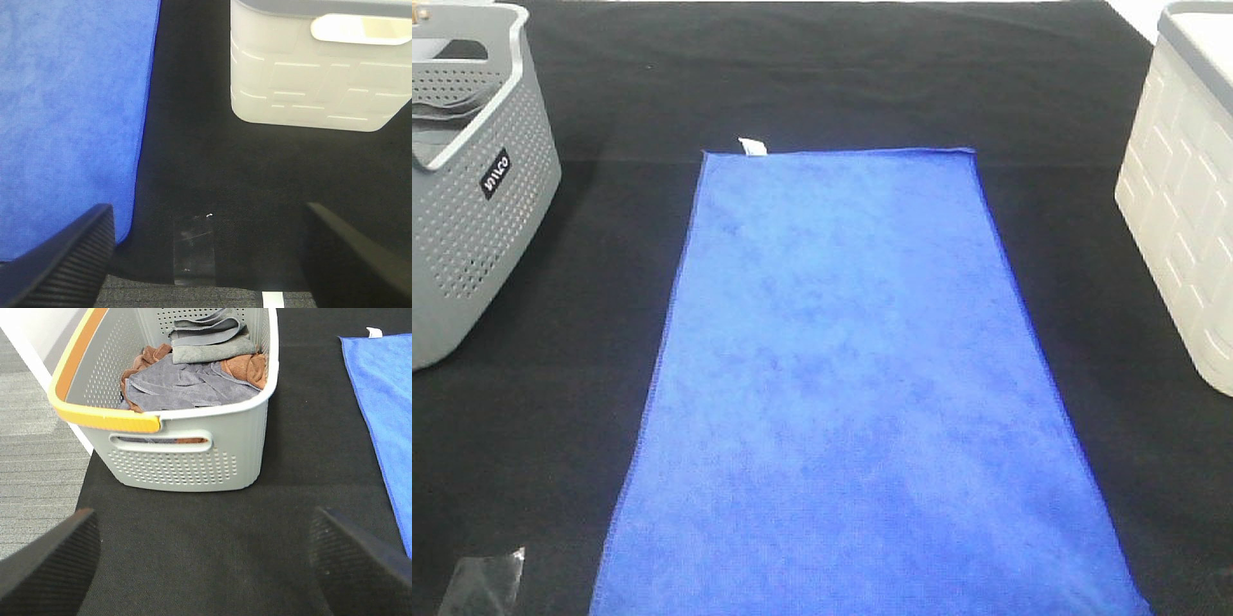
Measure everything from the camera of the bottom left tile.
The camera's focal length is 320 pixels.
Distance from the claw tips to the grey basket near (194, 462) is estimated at 28 centimeters.
